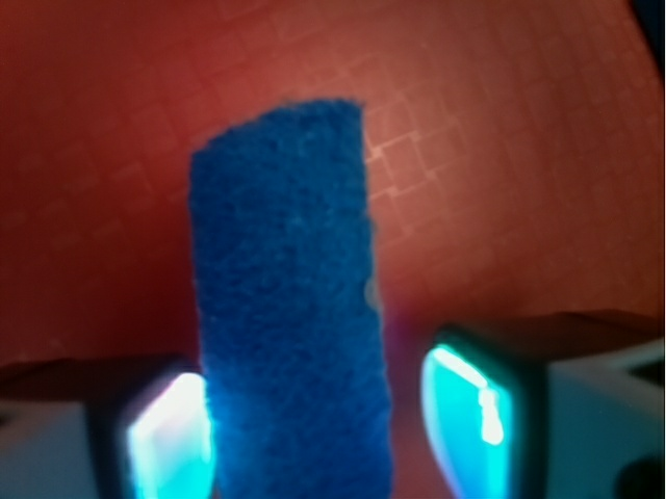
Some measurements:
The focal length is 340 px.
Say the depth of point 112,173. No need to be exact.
7 centimetres
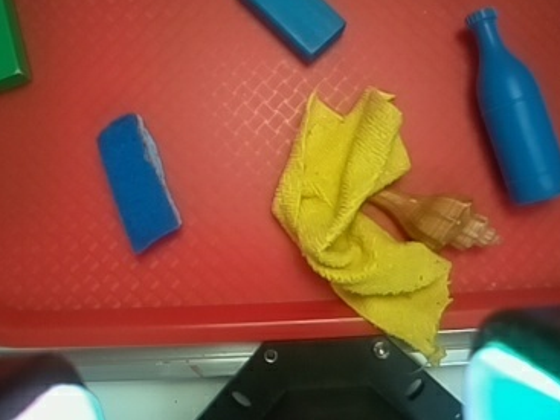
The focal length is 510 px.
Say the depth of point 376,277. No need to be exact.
26 centimetres
